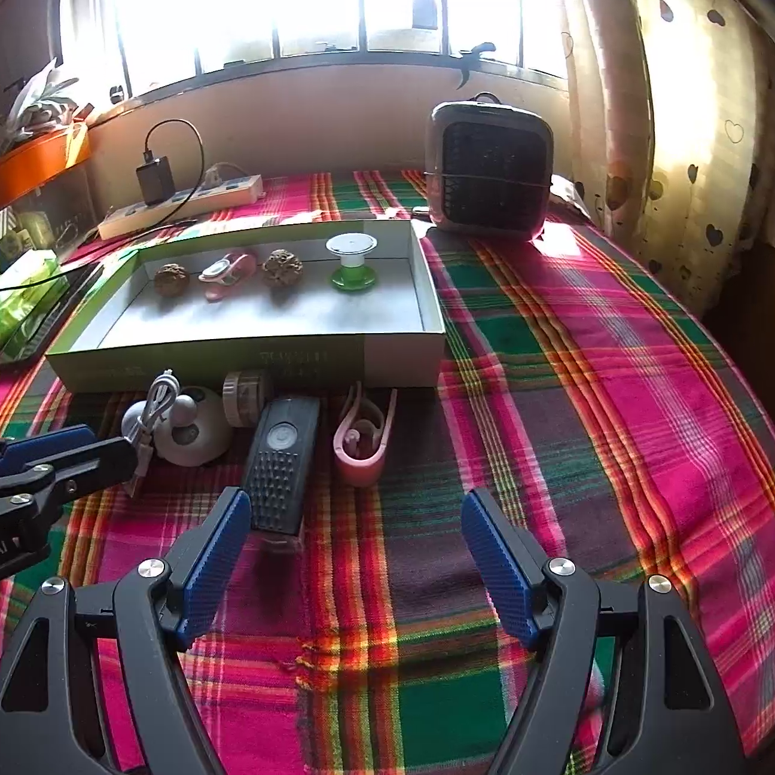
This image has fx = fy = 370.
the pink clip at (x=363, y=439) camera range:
15.7 centimetres.
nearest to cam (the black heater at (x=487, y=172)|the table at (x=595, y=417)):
The table.
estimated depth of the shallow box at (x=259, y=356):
17.2 centimetres.
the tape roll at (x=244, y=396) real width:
2.1 centimetres.
